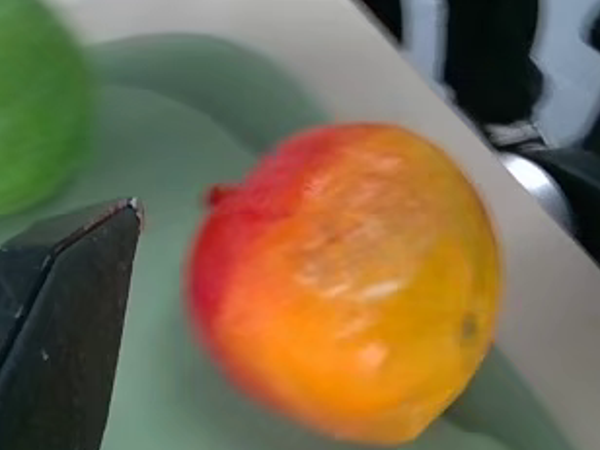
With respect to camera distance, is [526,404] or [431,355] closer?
[431,355]

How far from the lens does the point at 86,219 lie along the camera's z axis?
3.62 inches

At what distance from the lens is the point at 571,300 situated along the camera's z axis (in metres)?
0.19

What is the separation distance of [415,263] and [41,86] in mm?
118

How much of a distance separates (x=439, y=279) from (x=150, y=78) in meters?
0.15

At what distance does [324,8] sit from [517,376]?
158 millimetres

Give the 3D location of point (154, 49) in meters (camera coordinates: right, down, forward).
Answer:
(-0.050, -0.061, 0.266)

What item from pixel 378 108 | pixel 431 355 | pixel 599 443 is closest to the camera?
pixel 431 355

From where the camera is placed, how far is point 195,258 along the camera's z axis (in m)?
0.15

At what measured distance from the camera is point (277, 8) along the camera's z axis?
11.08 inches

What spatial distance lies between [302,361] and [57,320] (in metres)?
0.06

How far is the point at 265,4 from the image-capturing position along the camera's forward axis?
0.28 meters

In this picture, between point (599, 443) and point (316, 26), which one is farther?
point (316, 26)

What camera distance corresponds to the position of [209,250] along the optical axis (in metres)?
0.14

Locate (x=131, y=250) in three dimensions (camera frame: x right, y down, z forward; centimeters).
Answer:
(-2.4, 0.3, 11.2)

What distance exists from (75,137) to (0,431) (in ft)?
0.54

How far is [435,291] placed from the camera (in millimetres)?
137

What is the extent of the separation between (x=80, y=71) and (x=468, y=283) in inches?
5.31

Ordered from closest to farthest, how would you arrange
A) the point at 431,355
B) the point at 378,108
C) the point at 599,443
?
the point at 431,355 < the point at 599,443 < the point at 378,108

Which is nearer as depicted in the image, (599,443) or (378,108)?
(599,443)

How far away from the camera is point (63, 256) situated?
0.08 metres

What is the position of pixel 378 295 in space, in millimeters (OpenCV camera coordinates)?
(14, 12, 133)

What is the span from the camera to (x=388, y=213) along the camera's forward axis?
139 millimetres
